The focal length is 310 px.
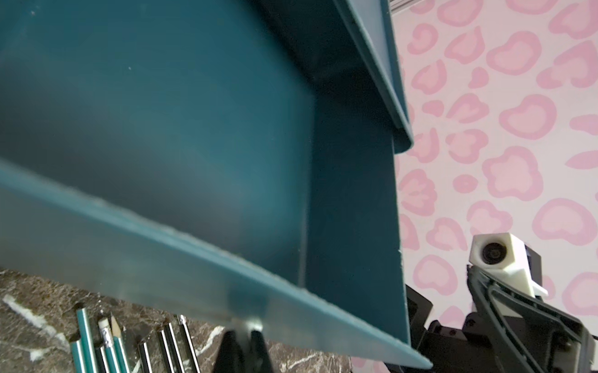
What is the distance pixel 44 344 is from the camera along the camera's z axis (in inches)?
7.19

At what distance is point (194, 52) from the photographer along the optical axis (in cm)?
12.8

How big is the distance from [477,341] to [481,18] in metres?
0.58

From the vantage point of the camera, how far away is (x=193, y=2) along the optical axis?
0.424 feet

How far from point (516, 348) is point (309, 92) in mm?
191

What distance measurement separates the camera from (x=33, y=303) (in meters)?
0.18

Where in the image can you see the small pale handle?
[250, 323]

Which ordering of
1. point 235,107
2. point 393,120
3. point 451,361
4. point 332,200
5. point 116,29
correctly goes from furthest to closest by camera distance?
point 451,361
point 332,200
point 393,120
point 235,107
point 116,29

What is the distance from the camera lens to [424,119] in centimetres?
67.4

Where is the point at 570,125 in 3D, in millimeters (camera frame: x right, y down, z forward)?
(428, -94, 584)

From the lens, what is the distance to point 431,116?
66.8 cm

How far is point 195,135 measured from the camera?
0.12 m

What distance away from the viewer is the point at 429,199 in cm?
66.5

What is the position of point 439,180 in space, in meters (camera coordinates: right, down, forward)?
(0.264, -0.012, 0.659)

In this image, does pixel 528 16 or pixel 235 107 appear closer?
pixel 235 107

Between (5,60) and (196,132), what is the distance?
68mm

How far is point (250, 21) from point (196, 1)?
0.04 meters

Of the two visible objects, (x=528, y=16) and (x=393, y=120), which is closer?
(x=393, y=120)
